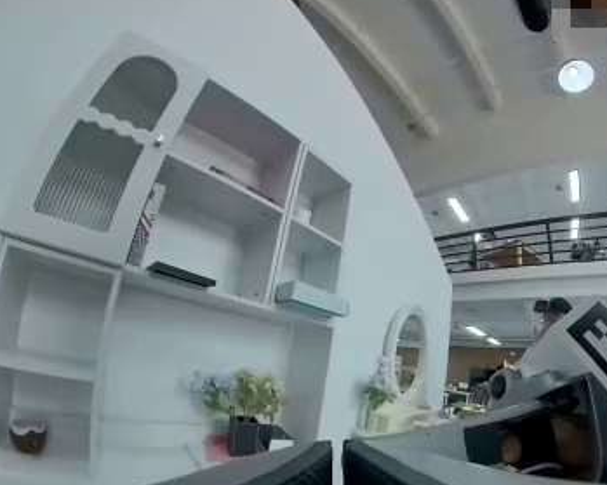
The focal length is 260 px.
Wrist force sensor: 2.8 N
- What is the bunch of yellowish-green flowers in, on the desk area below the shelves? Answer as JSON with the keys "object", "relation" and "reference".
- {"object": "yellowish-green flowers", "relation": "in", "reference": "dark pot"}
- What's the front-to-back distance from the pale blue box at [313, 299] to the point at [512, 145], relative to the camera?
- 339cm.
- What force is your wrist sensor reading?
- It reads 2.8 N.
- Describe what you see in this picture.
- A white shelving unit with a glass-fronted cabinet door stands against a white wall, with potted flowers below it, an oval mirror to the right, and a large indoor space with an upper railing in the background.
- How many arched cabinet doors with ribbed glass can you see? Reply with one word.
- One
